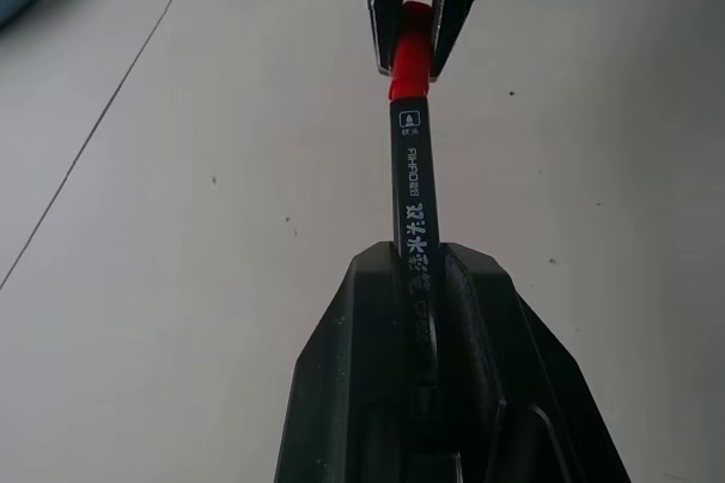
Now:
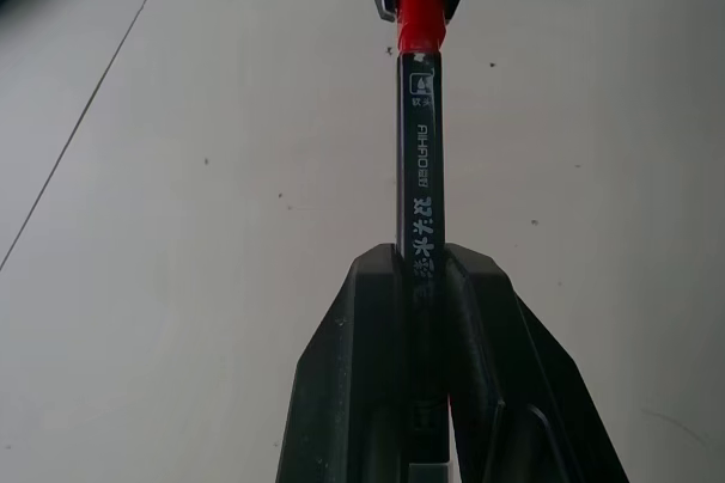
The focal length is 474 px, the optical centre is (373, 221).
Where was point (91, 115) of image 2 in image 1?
[105, 126]
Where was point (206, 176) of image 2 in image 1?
[218, 195]
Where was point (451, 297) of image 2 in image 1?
on the gripper
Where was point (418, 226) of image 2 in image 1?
moved
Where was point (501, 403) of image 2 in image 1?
on the gripper
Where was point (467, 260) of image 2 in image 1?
on the gripper
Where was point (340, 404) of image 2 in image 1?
on the gripper
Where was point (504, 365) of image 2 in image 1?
on the gripper
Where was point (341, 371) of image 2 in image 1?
on the gripper
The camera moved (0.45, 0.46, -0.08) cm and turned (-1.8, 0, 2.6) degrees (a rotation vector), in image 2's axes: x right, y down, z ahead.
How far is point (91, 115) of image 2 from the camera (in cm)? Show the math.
Same point in image 1: (105, 126)
Lens distortion: small
Corrected for the turn = (105, 126) rotated by (1.8, 0, -2.6) degrees = (99, 123)
Shift in x = 99 - 91 = 8 px, too small to triangulate
Depth by eye ≈ 23.4 cm
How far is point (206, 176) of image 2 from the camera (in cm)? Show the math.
Same point in image 1: (218, 195)
Lens distortion: small
Corrected for the turn = (218, 195) rotated by (1.8, 0, -2.6) degrees = (216, 187)
Shift in y = 187 - 176 = 11 px
Pixels from centre = 187 - 221 = -34 px
Depth = (focal length * move down - pixels from centre * move ahead) / shift = (474 * 0.46 - (-34) * (-0.08)) / 11 = (218.04 - 2.72) / 11 = 215.32 / 11 = 19.6 cm
